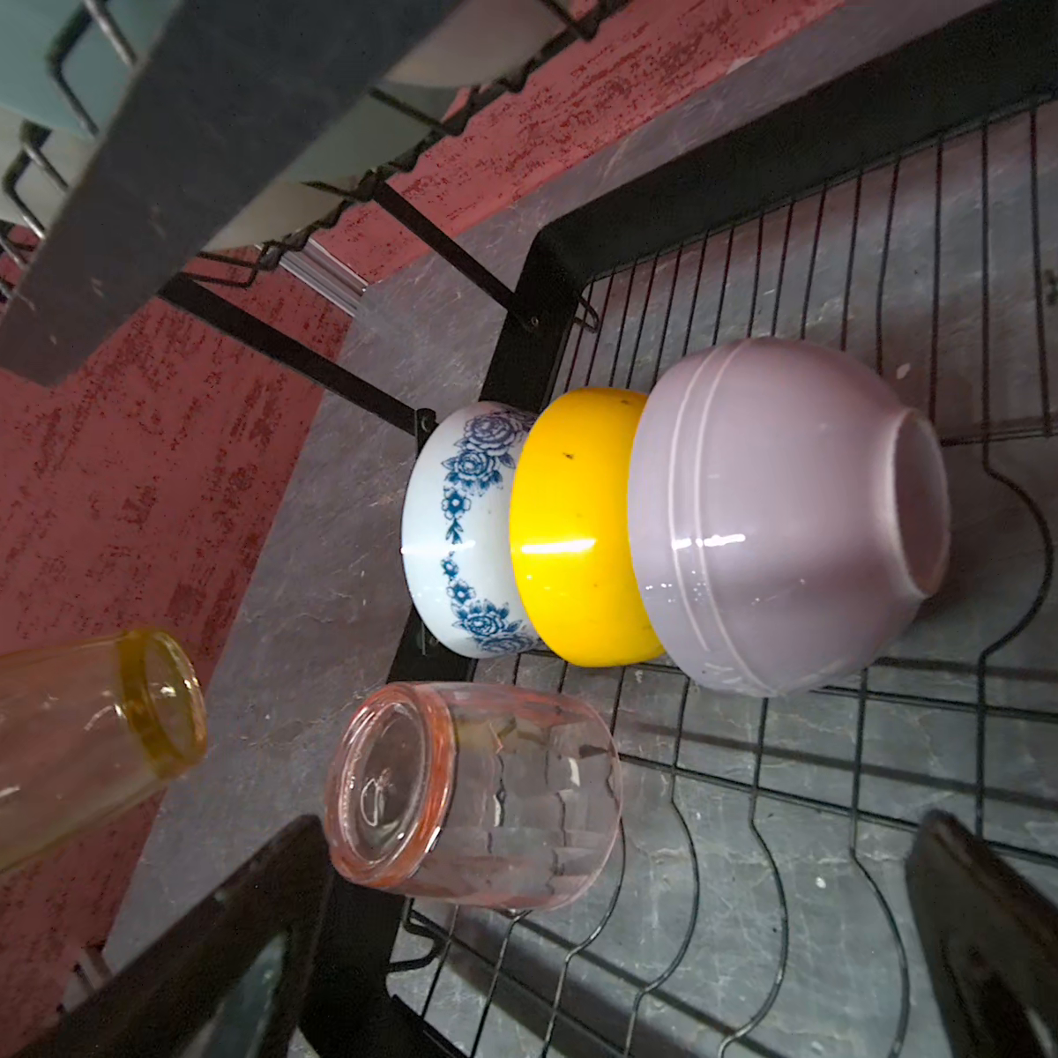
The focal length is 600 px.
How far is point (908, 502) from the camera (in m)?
0.161
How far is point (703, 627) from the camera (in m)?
0.168
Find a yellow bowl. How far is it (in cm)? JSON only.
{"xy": [570, 553], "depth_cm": 20.4}
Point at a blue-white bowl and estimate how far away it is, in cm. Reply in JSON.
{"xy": [458, 570], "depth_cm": 24.2}
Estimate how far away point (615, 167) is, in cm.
49.3
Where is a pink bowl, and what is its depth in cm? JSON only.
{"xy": [788, 494], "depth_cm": 15.6}
